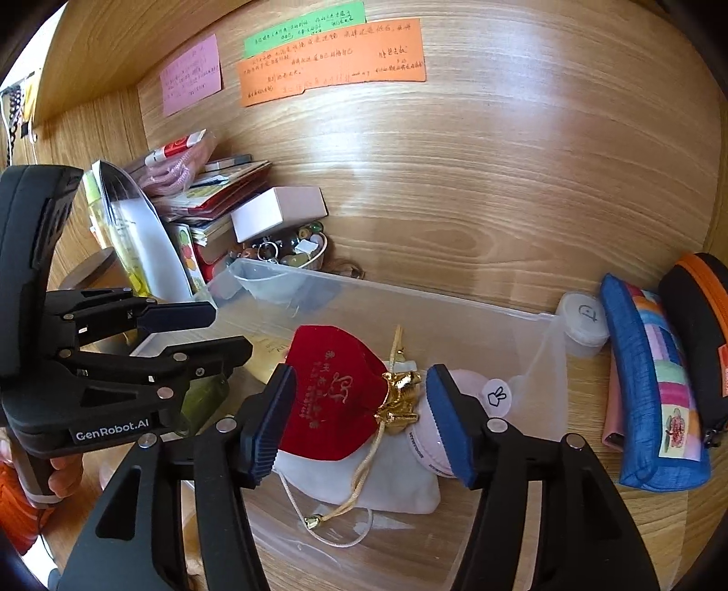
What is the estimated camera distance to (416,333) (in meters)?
0.189

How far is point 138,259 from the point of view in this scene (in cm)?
31.0

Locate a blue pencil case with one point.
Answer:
[651, 387]

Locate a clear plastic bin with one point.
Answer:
(537, 359)

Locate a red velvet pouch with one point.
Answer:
[337, 400]

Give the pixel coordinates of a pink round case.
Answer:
(437, 437)

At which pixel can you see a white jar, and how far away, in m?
(585,325), 0.191 m

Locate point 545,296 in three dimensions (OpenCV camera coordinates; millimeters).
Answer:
(189, -7, 242)

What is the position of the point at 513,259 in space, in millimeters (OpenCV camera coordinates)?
(147, -41, 239)

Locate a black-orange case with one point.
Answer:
(701, 337)

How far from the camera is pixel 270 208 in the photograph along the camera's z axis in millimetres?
233

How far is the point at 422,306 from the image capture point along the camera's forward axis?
0.173m

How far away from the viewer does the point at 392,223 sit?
272 mm

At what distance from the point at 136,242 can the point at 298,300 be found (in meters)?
0.274

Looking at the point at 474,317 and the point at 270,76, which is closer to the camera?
the point at 474,317

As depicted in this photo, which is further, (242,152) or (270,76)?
(242,152)

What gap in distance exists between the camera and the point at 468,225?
0.240 m

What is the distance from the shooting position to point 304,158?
0.870ft

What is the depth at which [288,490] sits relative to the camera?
0.448ft

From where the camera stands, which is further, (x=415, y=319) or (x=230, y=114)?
(x=230, y=114)

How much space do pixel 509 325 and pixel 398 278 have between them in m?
0.165

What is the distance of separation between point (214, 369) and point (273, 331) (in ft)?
0.436

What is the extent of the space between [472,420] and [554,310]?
0.239 meters
